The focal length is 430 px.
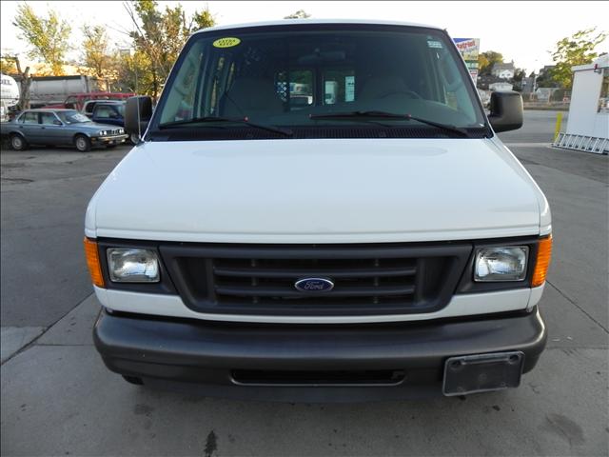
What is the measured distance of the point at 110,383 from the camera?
9.51 ft

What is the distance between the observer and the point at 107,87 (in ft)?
135

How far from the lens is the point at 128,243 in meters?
2.02

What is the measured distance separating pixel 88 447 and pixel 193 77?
246cm

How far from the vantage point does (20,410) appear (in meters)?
2.66

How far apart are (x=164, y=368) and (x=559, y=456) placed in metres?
2.11

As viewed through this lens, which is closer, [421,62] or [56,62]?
[421,62]

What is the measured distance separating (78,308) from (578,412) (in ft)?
13.2

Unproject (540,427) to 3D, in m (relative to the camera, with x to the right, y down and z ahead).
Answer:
(1.36, 1.14, 2.46)

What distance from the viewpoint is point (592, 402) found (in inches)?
105

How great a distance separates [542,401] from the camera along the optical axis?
8.77 feet

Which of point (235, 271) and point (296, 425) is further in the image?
point (296, 425)

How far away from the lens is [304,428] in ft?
8.12

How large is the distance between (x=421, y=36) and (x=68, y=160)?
14362mm

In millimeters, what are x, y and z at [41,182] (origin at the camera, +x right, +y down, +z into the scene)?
(-6441, -1130, 10484)

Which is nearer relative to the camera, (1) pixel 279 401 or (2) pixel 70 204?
(1) pixel 279 401

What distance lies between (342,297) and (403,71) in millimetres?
1870

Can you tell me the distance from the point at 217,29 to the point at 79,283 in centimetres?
301

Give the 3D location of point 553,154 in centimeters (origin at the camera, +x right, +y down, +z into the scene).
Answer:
(837, -248, 1441)

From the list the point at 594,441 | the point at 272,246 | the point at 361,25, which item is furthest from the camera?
the point at 361,25

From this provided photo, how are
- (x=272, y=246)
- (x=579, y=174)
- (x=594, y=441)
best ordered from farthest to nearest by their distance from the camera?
1. (x=579, y=174)
2. (x=594, y=441)
3. (x=272, y=246)

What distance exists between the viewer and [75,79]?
29.8 m

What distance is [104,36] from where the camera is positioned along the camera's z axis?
3847 cm
